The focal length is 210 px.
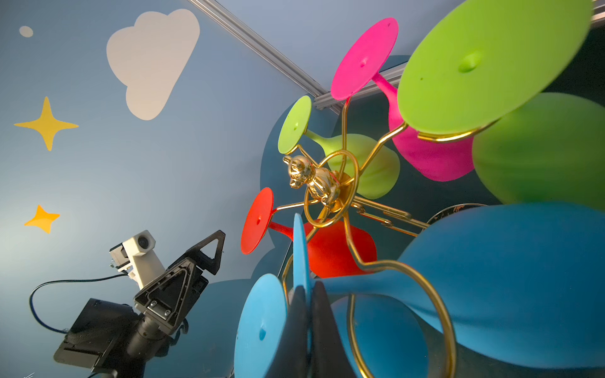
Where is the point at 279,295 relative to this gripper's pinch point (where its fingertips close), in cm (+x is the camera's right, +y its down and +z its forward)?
(-1.8, 3.4, 6.2)

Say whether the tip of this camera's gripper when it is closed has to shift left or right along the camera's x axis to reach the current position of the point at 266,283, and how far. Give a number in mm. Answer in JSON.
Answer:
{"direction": "left", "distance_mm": 31}

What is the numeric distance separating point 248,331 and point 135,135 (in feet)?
2.02

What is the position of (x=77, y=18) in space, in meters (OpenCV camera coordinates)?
(-0.537, -0.340, 0.500)

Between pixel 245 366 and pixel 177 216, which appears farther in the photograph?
pixel 177 216

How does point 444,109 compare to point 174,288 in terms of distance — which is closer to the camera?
point 444,109

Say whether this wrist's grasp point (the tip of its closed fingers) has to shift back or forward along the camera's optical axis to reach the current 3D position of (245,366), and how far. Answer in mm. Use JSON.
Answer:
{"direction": "forward", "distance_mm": 62}

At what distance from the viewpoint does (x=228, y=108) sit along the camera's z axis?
2.229ft

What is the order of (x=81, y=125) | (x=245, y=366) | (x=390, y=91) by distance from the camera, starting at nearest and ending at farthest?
(x=245, y=366) < (x=390, y=91) < (x=81, y=125)

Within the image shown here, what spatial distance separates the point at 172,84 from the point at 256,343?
66.1 centimetres

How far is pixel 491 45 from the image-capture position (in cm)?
9.8

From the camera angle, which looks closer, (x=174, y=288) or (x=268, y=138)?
(x=174, y=288)

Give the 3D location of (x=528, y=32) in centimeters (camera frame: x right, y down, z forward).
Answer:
(9.2, -5.4, 8.7)

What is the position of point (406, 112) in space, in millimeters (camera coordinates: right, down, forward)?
(59, -33, 123)

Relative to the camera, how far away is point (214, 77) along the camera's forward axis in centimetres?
65.0

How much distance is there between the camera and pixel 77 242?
1.767ft

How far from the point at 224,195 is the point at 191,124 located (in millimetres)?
225

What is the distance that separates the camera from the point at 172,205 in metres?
0.63

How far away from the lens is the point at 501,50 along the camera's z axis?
94 mm

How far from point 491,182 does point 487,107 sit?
9.5 cm

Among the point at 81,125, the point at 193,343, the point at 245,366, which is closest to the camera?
the point at 245,366

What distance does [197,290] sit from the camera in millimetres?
335

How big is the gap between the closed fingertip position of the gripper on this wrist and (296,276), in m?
0.008

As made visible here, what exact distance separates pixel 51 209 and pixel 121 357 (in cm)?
43.1

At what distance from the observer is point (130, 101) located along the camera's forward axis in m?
0.56

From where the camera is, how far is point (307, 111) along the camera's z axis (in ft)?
0.83

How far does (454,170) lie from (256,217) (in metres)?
0.23
